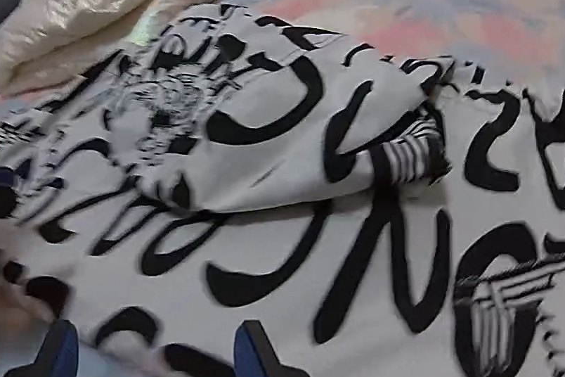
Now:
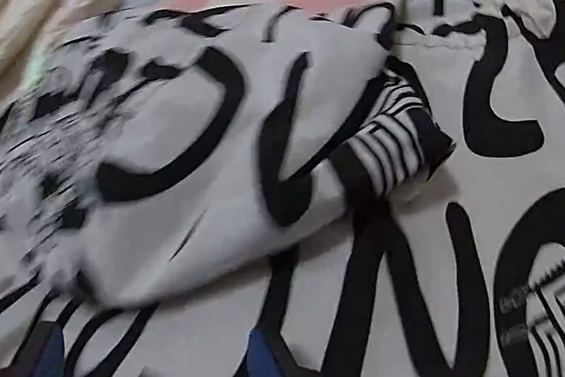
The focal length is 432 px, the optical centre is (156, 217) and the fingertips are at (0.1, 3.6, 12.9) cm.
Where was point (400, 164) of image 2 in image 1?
[412, 167]
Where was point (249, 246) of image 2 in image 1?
[307, 191]
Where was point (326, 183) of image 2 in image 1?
[363, 164]
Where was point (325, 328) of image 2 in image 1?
[340, 258]
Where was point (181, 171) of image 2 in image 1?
[269, 134]
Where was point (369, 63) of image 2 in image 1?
[410, 101]
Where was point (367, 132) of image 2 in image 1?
[396, 142]
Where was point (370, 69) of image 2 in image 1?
[410, 105]
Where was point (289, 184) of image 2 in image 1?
[341, 158]
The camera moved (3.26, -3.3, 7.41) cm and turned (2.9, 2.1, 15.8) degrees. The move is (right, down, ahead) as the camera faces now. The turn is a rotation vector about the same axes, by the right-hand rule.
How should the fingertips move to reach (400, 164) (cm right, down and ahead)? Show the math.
Match in image 1: (412, 167)
Lens distortion: too large to triangulate
Estimated depth: about 14.0 cm
Right of the camera: about 9.0 cm
Down from the camera: about -2.0 cm
From the fingertips = (right, down, depth) - fingertips = (9.0, -2.0, 14.0) - (0.1, 3.6, 12.9) = (8.9, -5.6, 1.1) cm
Would closing now pinch that exact spot? no
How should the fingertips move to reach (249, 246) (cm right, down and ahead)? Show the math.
Match in image 1: (307, 191)
Lens distortion: small
With the camera's turn undone = (307, 191) rotated by (-2.9, -2.1, -15.8) degrees = (280, 175)
Disparity in y = 175 - 246 = -71 px
Pixels from centre = 175 - 217 = -42 px
Depth = (focal length * move down - pixels from centre * move ahead) / disparity = (432 * (-3.3) - (-42) * 7.41) / (-71) = (-1425.6 - (-311.22)) / (-71) = -1114.38 / (-71) = 15.7 cm
Right of the camera = (x - centre x) * depth / focal length = (249 - 156) * 15.7 / 432 = 3.4 cm
Down from the camera = (y - centre y) * depth / focal length = (246 - 217) * 15.7 / 432 = 1.1 cm
From the fingertips = (right, down, depth) - fingertips = (3.4, 1.1, 15.7) - (0.1, 3.6, 12.9) = (3.3, -2.5, 2.8) cm
Would closing now pinch that exact spot? no
